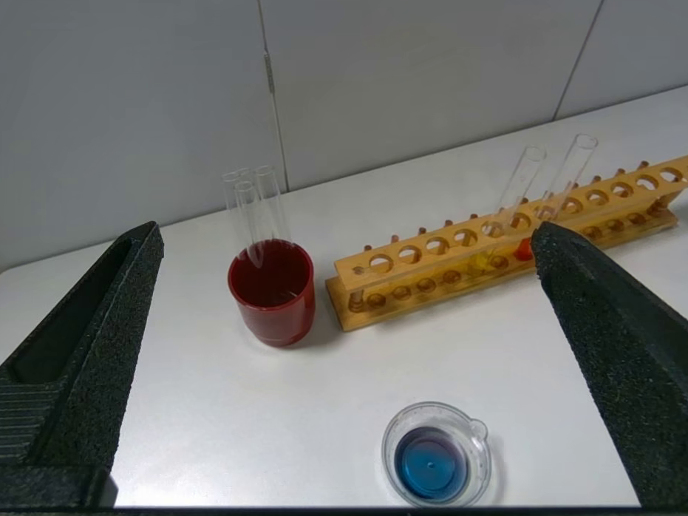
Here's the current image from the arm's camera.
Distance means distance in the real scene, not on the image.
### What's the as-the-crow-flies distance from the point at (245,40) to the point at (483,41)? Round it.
From the point at (245,40) to the point at (483,41) it is 28 cm.

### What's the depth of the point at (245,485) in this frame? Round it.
Along the camera's viewing axis, the point at (245,485) is 43 cm out.

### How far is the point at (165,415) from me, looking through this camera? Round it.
From the lens, the point at (165,415) is about 47 cm away.

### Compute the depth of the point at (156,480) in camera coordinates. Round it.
Judging by eye, the point at (156,480) is 43 cm from the camera.

